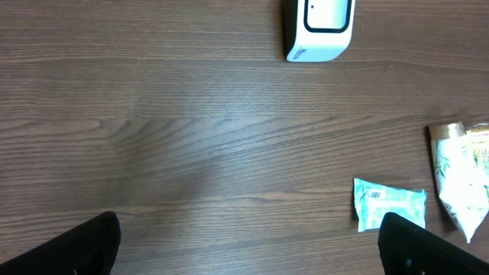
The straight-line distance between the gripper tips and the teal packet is 39 cm.
